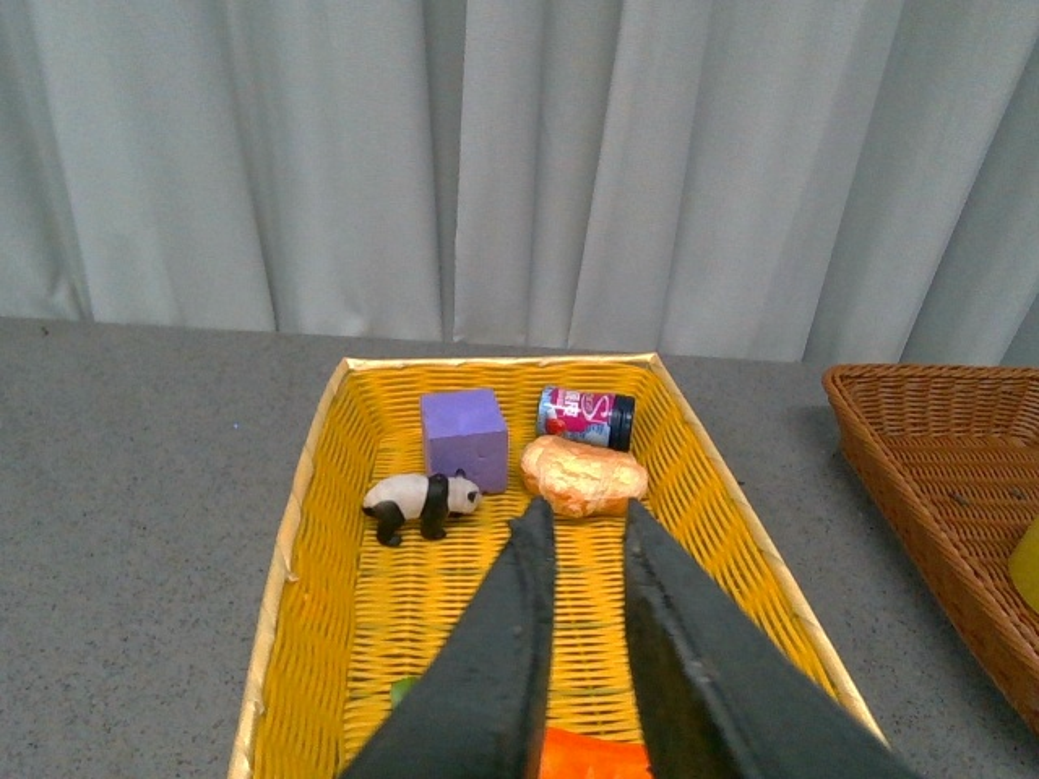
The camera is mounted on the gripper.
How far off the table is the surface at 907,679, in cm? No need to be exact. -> Its height is 0 cm.
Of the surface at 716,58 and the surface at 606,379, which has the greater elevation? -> The surface at 716,58 is higher.
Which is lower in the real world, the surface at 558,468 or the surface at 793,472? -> It's the surface at 793,472.
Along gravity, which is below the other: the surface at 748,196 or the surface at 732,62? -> The surface at 748,196 is lower.
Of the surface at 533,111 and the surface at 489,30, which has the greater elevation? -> The surface at 489,30 is higher.
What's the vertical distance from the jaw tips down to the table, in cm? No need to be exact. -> I'd estimate 27 cm.
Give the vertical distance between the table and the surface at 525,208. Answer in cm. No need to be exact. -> Its height is 16 cm.
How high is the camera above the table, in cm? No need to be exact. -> It's 35 cm up.
